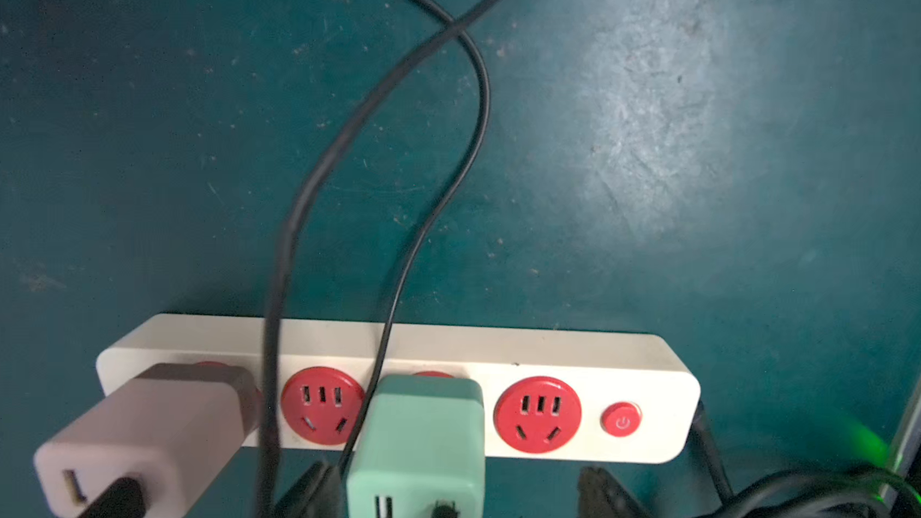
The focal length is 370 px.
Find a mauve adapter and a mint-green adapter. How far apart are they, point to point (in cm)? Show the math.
Mauve adapter: at (151, 442), depth ≈ 10.5 cm
Mint-green adapter: at (418, 447), depth ≈ 10.8 cm
Offset in the image plane ≈ 7.6 cm
Depth offset = 10.8 - 10.5 = 0.3 cm
Straight-line distance = sqrt(offset in the image plane^2 + depth offset^2) = sqrt(7.6^2 + 0.3^2) = 7.6 cm
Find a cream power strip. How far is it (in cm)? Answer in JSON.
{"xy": [567, 357], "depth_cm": 15.2}
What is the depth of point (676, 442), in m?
0.16
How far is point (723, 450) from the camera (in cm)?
19.5
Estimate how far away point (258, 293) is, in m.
0.17
